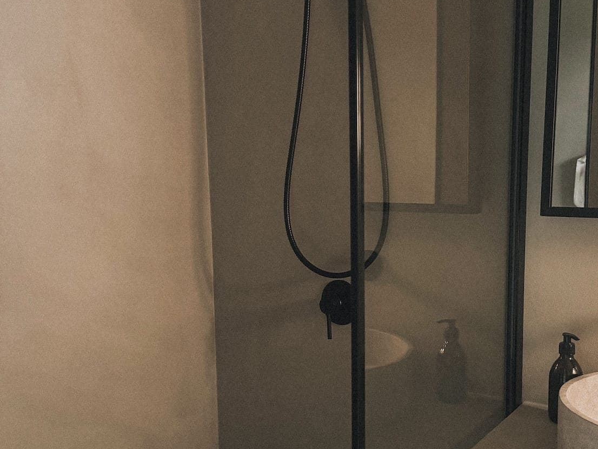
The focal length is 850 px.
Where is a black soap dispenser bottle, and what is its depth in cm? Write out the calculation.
Position in the image: (562, 373)
Edges: (551, 420), (572, 333)
Size in the image = sqrt((572 - 551)**2 + (420 - 333)**2) = 89 px
Physical size ~ 16.8 cm
Distance from the camera = focal length * physical size / size in the image = 850 * 16.8 / 89 = 160.4 cm
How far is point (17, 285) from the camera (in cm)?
164.4
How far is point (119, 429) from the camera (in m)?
1.871
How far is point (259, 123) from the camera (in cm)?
199.7
